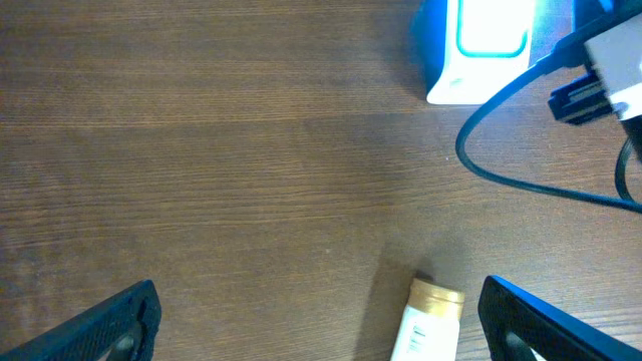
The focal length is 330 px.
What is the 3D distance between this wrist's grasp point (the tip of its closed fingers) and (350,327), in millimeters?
254

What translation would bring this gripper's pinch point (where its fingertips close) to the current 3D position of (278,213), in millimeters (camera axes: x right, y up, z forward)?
(-44, 2, 234)

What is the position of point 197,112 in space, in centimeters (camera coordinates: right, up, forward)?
(-12.8, 7.1, 33.2)

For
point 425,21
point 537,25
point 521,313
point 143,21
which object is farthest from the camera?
point 537,25

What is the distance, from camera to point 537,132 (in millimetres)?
381

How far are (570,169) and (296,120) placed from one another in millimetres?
326

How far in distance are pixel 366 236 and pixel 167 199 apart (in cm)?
20.2

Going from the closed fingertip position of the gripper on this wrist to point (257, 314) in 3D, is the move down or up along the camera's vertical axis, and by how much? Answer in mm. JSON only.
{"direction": "down", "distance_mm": 94}

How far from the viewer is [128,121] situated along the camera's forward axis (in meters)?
0.322

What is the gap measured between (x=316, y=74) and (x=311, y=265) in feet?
0.664

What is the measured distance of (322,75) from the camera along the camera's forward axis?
0.356 metres

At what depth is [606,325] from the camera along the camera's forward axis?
1.175 feet

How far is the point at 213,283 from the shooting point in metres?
0.311

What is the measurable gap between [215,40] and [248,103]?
3.08 inches

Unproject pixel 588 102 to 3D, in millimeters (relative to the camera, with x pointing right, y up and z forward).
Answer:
(145, 43, 176)

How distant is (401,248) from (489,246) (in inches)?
3.93

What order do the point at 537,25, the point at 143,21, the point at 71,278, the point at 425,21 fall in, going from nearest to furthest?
the point at 71,278 → the point at 143,21 → the point at 425,21 → the point at 537,25

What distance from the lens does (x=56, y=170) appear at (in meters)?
0.307

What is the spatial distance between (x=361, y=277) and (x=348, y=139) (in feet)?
0.471

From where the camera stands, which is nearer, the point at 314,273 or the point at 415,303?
the point at 415,303

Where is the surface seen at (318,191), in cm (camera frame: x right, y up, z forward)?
(-0.4, -1.0, 33.8)

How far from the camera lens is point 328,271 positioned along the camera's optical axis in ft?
1.074

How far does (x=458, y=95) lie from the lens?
1.144 feet

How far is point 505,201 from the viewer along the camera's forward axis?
14.31 inches

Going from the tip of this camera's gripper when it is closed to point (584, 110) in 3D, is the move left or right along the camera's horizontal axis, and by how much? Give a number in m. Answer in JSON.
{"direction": "right", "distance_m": 0.147}

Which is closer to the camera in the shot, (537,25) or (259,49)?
(259,49)

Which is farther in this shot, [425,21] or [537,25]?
[537,25]
